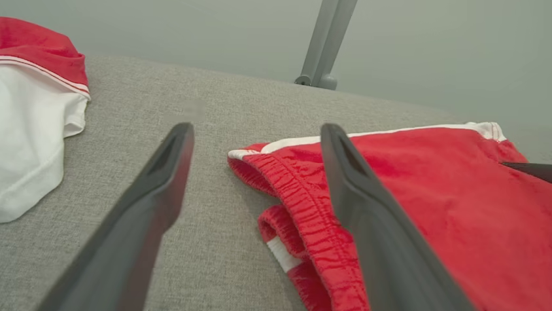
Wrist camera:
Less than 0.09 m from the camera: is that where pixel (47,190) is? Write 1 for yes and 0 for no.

0

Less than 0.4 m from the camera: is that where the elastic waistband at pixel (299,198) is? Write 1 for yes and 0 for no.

1

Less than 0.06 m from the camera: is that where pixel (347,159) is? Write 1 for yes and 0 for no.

0

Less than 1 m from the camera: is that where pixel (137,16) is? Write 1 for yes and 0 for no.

1

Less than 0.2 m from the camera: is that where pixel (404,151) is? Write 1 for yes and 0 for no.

0

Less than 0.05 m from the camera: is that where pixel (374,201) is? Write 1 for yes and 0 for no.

0

